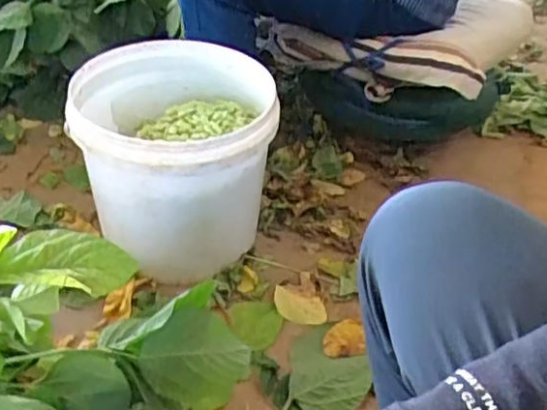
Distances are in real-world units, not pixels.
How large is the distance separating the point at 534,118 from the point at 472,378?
109.5 centimetres

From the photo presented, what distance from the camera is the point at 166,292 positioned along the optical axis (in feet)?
2.978

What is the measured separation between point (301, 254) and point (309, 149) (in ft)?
0.813

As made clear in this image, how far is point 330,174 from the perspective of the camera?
1.146 meters

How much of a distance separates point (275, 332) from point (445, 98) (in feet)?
1.530

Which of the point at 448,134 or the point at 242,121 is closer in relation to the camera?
the point at 242,121

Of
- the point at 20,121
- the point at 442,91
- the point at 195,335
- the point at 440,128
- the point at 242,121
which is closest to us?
the point at 195,335

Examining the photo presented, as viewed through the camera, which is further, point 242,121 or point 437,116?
point 437,116

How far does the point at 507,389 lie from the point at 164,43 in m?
0.795

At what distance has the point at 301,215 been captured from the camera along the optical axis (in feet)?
3.470

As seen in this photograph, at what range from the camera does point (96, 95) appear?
967mm

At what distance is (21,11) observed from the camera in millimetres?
1095

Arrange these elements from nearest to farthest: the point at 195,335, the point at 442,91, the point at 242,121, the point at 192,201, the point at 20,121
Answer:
the point at 195,335, the point at 192,201, the point at 242,121, the point at 442,91, the point at 20,121

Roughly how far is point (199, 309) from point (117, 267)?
0.462 feet

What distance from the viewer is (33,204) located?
40.17 inches

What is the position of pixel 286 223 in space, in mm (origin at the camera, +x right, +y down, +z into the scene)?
(20, 30, 1039)

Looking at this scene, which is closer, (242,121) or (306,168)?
(242,121)

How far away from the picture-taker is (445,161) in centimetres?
118.0

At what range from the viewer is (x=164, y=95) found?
997mm

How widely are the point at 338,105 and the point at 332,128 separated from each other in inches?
2.53

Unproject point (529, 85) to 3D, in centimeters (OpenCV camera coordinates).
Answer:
(52.8, -24.7, 131.6)

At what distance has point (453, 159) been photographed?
46.11 inches

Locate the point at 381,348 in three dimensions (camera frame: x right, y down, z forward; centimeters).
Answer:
(7.2, 9.5, 42.6)
